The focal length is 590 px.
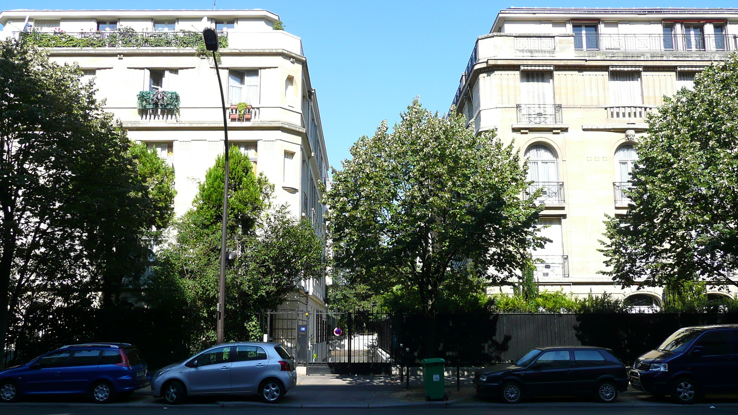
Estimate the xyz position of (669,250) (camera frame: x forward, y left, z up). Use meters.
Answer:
(19.01, -9.58, -1.38)

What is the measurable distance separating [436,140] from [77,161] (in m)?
10.9

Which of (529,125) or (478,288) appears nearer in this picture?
(478,288)

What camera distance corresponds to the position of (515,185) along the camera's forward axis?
723 inches

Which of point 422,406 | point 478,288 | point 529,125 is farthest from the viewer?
point 529,125

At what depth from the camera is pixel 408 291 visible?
2193 centimetres

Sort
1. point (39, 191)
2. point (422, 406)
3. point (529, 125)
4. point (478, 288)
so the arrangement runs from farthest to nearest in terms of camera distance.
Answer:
point (529, 125) > point (478, 288) > point (39, 191) > point (422, 406)

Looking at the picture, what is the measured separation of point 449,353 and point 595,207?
10376 millimetres

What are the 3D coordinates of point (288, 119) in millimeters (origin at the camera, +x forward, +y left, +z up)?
(27533, 3746, 4112)

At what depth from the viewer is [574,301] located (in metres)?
23.9

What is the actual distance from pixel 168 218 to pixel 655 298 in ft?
68.2

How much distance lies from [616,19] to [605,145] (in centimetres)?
695

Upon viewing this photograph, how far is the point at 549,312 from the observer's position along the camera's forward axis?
72.6 ft

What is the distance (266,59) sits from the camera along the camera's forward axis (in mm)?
27634

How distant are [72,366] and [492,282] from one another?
13.0m

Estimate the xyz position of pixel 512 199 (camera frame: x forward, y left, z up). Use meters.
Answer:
(17.89, -4.32, 0.24)

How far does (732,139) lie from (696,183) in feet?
6.38

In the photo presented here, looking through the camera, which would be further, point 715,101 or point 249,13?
point 249,13

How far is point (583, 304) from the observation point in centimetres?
2297

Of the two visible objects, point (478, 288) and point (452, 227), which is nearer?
point (452, 227)

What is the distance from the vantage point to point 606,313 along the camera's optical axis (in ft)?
69.6

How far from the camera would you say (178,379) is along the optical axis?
48.0ft

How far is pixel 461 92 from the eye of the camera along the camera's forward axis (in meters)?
31.7
